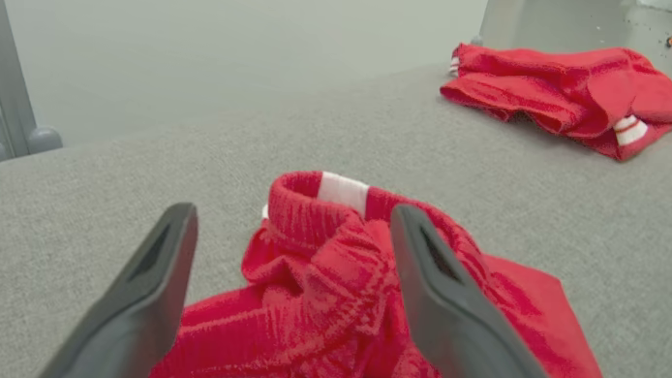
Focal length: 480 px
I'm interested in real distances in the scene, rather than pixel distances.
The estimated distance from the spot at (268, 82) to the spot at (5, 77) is 40.1 cm.
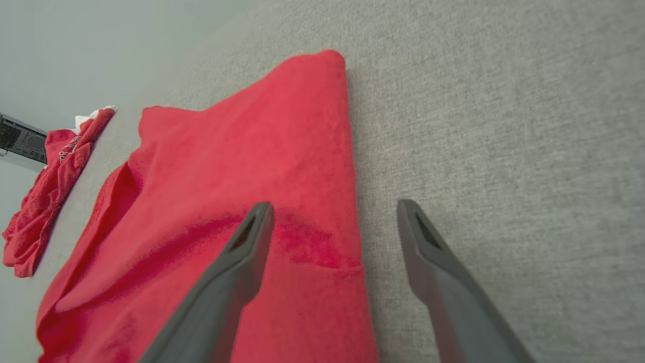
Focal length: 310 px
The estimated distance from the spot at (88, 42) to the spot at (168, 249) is 85.9 cm.
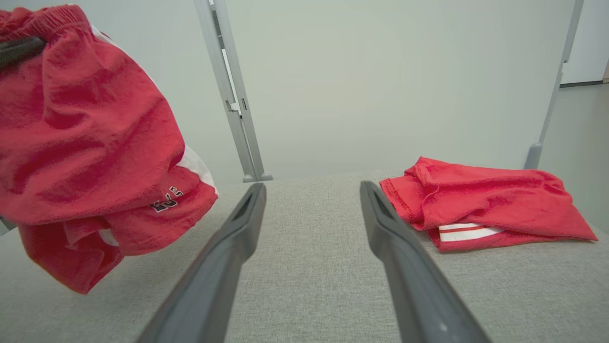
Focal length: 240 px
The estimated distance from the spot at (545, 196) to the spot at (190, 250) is 47.1 cm.
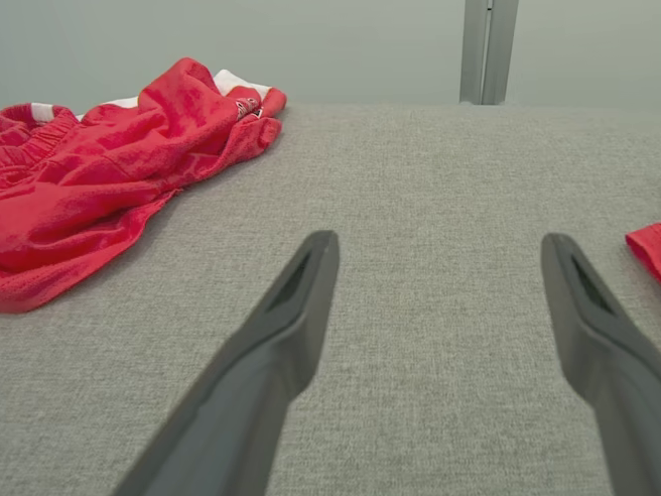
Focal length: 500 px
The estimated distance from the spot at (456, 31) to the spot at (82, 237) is 58.8 cm.
